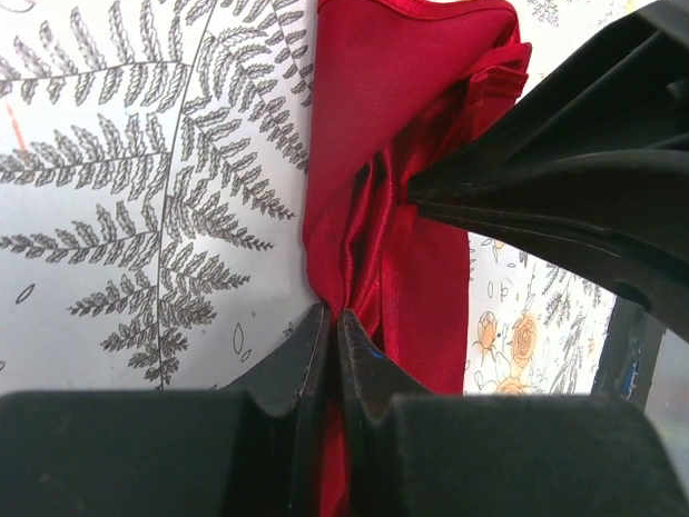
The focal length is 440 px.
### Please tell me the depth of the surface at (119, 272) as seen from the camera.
Estimated at 11.0 cm.

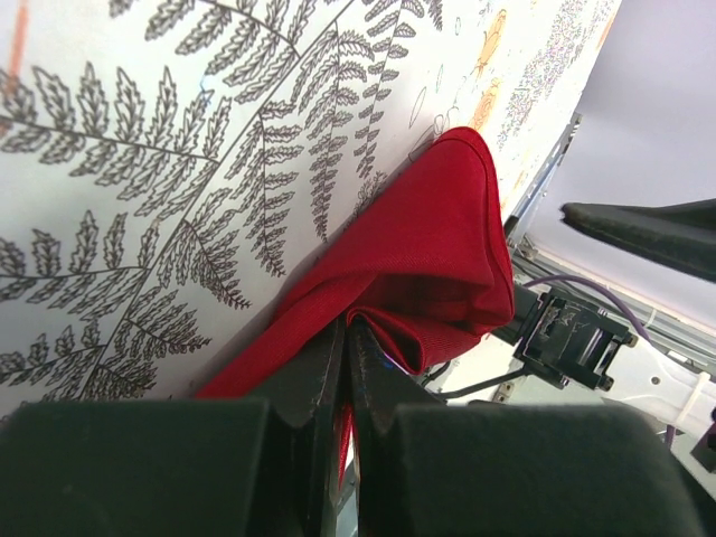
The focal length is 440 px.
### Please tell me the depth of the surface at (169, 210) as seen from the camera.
Estimated at 7.1 cm.

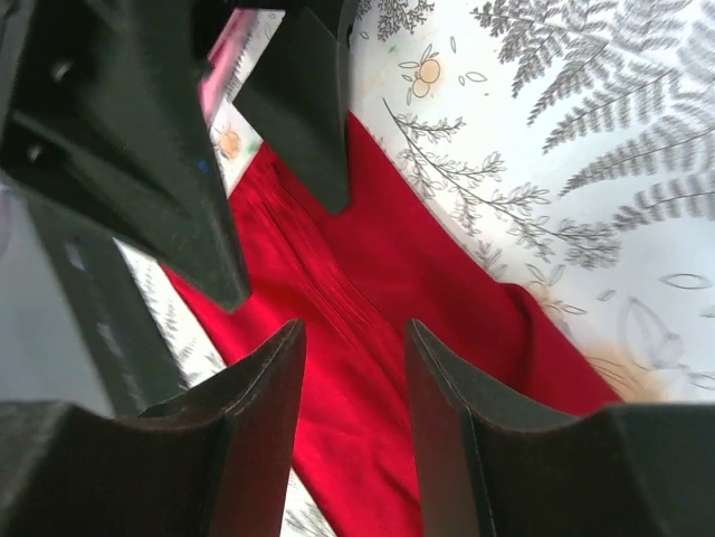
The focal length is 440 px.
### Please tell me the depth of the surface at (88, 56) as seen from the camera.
Estimated at 11.2 cm.

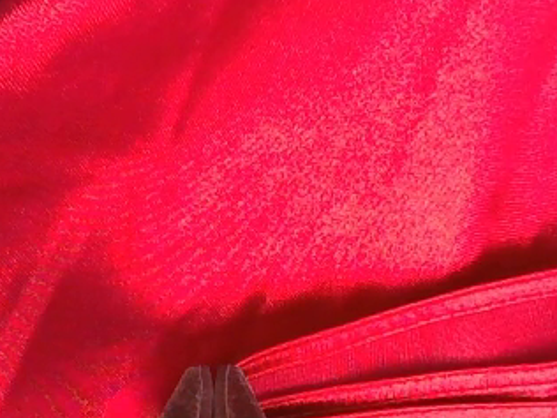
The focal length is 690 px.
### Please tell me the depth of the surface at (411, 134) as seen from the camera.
Estimated at 17.8 cm.

